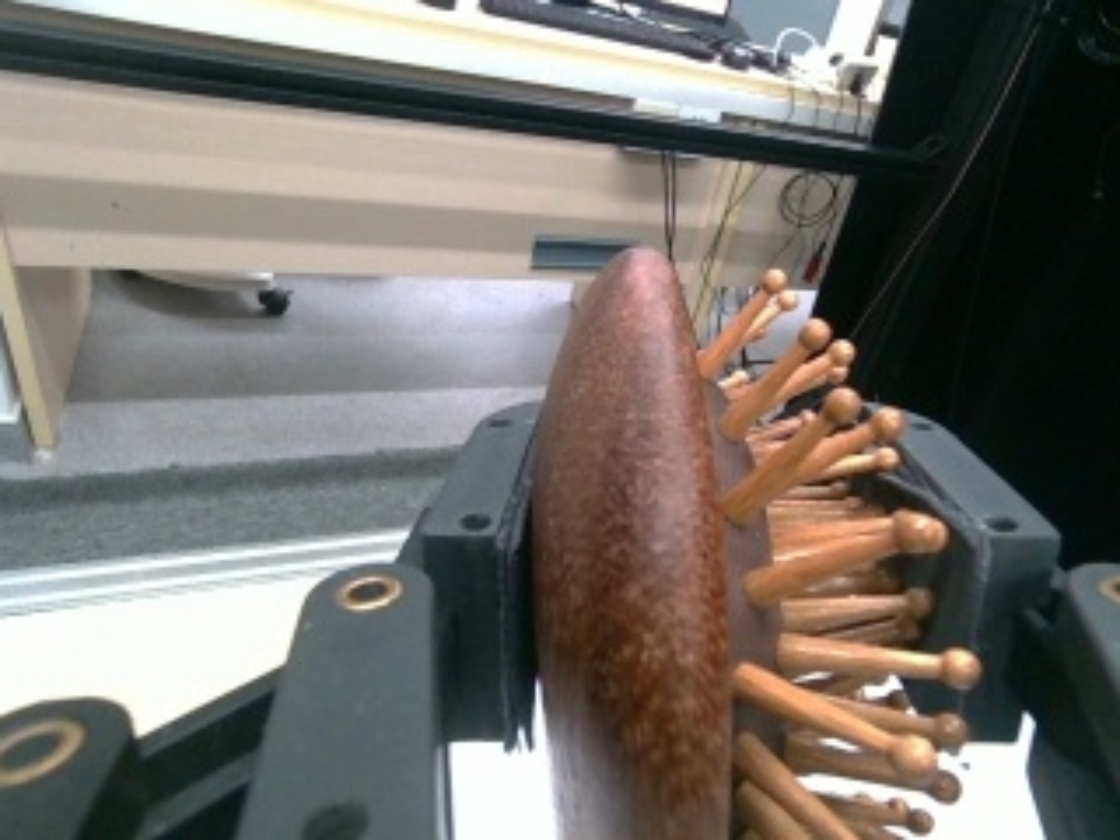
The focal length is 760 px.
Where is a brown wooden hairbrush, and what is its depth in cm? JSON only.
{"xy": [666, 586], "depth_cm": 7.0}
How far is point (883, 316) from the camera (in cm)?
133.2
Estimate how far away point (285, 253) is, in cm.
123.9
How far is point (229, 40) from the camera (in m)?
0.988
